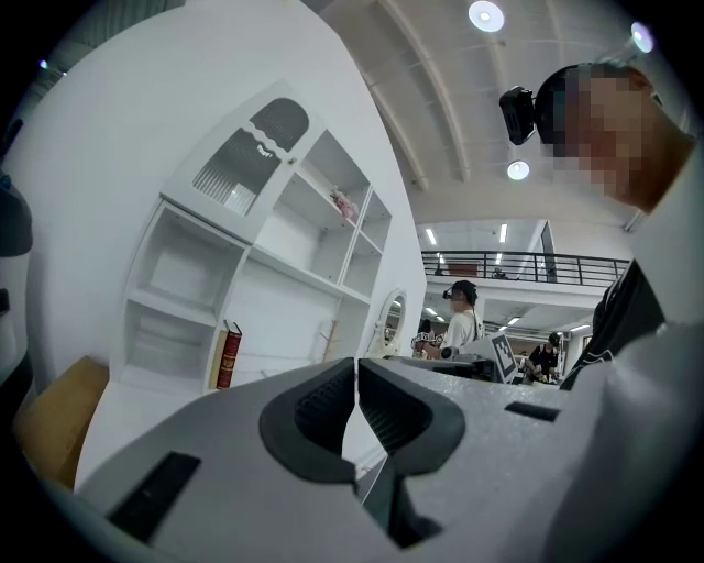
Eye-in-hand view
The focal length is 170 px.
(1) Figure out whether the spot at pixel (480, 192) or the red book near (227, 356) is nearer the camera. Not visible? Then just say "can't see it".
Solution: red book near (227, 356)
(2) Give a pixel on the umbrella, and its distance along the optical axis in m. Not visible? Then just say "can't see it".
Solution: can't see it
(3) What's the distance to the spot at pixel (479, 254) from the camera position in m? Leave out the unit.
Solution: 3.92
